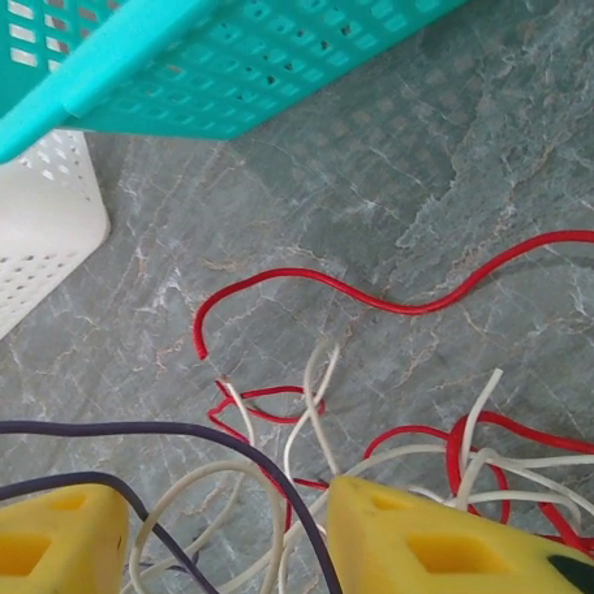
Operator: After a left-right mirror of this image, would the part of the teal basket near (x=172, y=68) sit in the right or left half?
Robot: right
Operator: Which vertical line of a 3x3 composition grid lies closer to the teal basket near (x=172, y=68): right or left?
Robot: left
